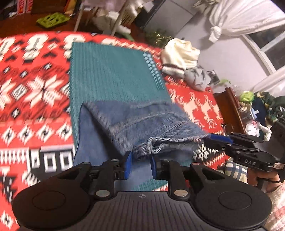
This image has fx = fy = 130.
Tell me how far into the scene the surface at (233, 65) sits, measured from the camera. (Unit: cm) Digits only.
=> 111.5
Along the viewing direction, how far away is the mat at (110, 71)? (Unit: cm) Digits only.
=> 33.9
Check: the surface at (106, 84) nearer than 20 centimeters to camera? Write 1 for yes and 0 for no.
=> 0
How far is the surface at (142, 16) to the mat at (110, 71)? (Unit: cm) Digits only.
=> 167.9
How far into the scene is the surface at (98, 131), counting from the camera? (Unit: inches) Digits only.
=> 9.9
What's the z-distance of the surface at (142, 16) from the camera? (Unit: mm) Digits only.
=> 1361
